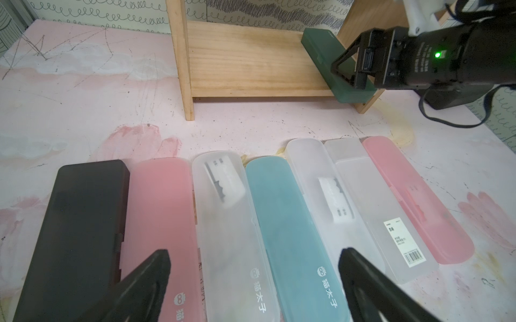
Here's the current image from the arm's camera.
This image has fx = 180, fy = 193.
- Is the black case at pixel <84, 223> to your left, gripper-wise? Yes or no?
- Yes
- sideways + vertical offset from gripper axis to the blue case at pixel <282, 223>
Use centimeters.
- Right by 3.8 cm, down by 9.8 cm
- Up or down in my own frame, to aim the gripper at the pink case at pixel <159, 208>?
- Down
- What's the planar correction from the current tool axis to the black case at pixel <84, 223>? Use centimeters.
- Left by 18.5 cm, down by 6.1 cm
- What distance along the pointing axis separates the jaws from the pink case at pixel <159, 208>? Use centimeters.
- About 11.0 cm
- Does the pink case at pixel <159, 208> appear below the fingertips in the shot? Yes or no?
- No
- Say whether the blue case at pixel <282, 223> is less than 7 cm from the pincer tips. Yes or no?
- No
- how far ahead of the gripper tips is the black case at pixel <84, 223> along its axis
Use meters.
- About 0.082 m
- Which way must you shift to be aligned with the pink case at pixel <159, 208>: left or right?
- Left
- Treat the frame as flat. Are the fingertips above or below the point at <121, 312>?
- Above
